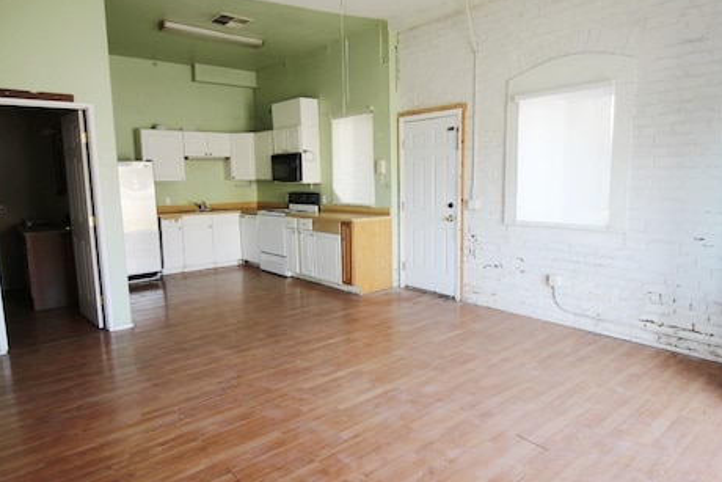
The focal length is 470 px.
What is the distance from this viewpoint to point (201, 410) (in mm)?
2993

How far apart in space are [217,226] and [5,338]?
3.80m

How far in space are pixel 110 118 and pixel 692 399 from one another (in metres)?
5.13

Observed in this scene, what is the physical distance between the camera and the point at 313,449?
8.33 feet

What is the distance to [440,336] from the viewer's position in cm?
423

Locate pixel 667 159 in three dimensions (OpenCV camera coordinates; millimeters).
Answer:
(2390, -636, 3648)

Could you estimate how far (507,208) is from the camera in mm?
4810

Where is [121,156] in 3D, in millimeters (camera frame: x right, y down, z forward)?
(-3684, -1305, 7234)

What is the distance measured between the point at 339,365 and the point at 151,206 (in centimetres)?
432

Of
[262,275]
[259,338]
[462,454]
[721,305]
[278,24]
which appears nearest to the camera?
[462,454]

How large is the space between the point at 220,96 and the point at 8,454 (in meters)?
6.62

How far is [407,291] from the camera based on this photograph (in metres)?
5.93

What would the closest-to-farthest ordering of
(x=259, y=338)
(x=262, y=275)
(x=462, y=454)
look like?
1. (x=462, y=454)
2. (x=259, y=338)
3. (x=262, y=275)

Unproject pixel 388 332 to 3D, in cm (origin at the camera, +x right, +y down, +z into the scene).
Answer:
(26, 85, 440)

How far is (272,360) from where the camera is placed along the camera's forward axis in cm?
379

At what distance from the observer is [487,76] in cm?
487

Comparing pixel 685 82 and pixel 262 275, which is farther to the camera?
pixel 262 275

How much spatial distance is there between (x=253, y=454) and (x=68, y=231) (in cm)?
438

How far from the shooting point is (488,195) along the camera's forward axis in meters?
4.99

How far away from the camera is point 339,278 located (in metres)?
5.90

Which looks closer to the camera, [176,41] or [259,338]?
[259,338]

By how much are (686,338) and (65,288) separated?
6415 mm

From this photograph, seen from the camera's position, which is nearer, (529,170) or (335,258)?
(529,170)
